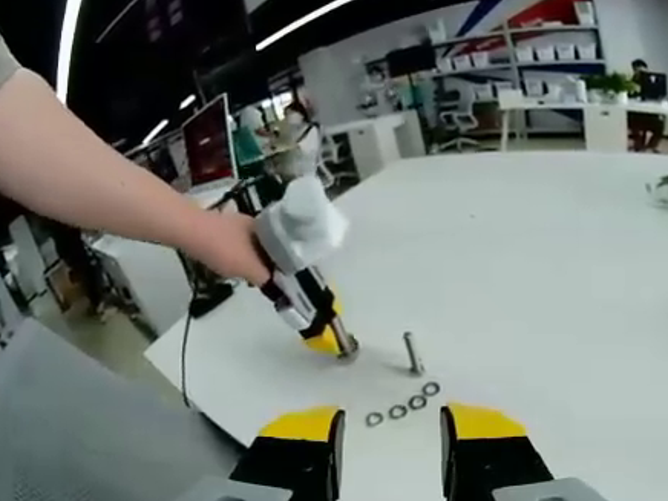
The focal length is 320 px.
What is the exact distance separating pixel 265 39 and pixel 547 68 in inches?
182.61

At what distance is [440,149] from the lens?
427.9 cm

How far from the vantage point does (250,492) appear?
58 mm

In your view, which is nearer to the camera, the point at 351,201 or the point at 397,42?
the point at 351,201

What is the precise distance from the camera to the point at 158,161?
4.972m

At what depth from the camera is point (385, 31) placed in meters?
5.022

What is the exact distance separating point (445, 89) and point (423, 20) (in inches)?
54.57

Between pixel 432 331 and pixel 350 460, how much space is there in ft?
0.638

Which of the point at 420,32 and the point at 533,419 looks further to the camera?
the point at 420,32

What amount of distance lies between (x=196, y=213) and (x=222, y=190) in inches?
22.51

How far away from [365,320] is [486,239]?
27.5 cm

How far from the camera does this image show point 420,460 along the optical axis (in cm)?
24.1

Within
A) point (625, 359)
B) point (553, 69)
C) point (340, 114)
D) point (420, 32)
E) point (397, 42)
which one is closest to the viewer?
point (625, 359)

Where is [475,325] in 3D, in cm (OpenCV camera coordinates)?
(17.5, 9.4, 37.0)

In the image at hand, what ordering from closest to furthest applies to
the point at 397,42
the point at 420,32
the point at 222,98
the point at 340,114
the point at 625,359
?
the point at 625,359 → the point at 222,98 → the point at 420,32 → the point at 397,42 → the point at 340,114

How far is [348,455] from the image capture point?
0.270m

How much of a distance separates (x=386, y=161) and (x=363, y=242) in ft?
10.531

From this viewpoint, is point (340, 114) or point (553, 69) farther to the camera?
point (340, 114)

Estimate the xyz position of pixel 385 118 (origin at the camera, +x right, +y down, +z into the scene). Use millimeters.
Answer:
(579, -1592, 3653)

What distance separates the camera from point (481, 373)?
303mm

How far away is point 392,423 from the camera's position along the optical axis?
288 millimetres

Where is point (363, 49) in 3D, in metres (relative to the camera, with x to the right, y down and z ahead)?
(0.447, -3.909, 5.439)

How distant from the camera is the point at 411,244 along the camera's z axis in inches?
24.31
